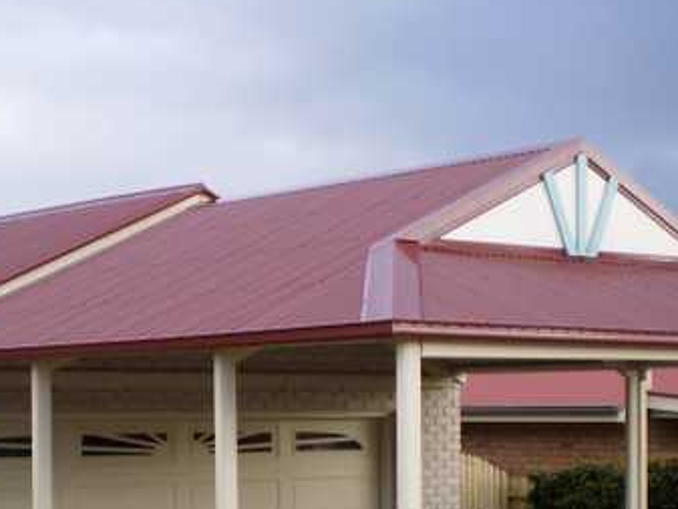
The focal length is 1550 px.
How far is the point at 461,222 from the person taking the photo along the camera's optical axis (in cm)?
1160

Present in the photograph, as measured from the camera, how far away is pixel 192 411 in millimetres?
14644

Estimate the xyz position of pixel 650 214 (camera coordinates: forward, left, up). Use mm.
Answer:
(13038, -2607, 332)

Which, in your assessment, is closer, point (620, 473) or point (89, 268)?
point (89, 268)

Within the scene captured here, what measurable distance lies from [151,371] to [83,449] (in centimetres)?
97

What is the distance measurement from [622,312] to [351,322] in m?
2.60

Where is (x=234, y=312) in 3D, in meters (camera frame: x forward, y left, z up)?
(10.26, 0.69, -0.39)

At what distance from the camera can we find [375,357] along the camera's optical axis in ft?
45.3

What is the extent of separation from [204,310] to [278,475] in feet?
17.0

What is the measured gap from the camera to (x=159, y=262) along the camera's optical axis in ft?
43.4

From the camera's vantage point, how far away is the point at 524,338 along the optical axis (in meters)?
9.43

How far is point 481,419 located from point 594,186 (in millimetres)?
9370

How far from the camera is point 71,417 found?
543 inches

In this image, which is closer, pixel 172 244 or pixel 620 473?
pixel 172 244

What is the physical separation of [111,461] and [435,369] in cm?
383

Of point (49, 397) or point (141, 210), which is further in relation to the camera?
point (141, 210)

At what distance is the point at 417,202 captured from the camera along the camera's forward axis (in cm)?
1247

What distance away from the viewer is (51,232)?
50.9 ft

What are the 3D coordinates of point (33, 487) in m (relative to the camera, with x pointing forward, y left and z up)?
(12.69, 2.53, -1.93)

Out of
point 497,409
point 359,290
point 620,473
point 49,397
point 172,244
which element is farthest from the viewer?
point 497,409

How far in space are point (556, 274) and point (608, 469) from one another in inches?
241

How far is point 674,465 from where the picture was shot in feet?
54.1

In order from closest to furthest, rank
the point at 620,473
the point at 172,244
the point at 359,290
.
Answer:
1. the point at 359,290
2. the point at 172,244
3. the point at 620,473
